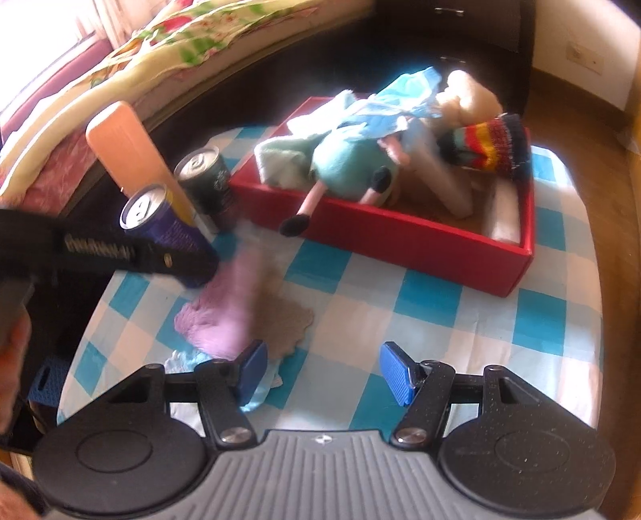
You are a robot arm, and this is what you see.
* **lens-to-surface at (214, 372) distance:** 0.08 m.
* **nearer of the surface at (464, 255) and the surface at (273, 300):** The surface at (464, 255).
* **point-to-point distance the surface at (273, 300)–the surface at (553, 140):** 0.98 m.
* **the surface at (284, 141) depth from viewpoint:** 0.23 m.
